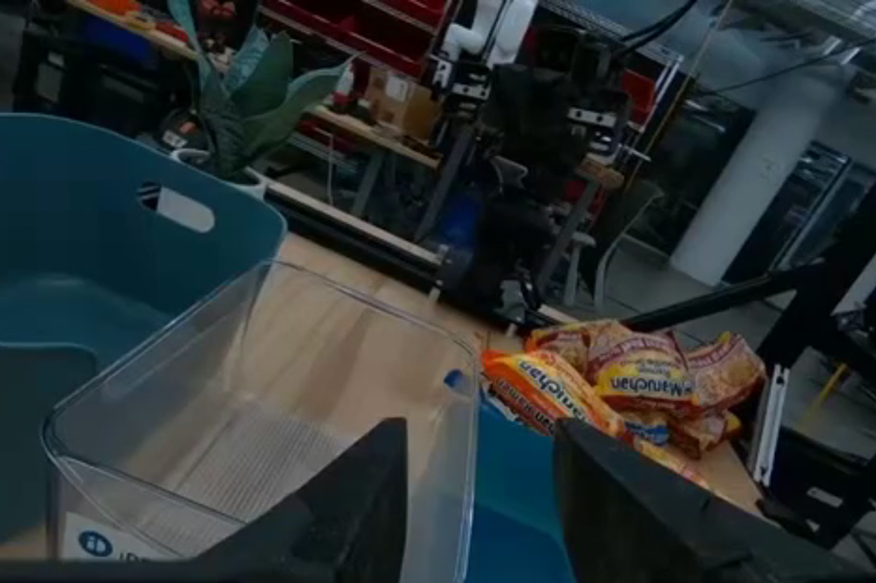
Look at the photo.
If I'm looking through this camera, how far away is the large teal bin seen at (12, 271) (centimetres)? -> 42.4
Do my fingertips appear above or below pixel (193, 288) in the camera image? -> below
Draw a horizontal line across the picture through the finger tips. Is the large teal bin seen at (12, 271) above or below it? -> above
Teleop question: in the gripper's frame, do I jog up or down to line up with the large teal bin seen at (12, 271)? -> down
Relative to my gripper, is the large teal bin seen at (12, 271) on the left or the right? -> left
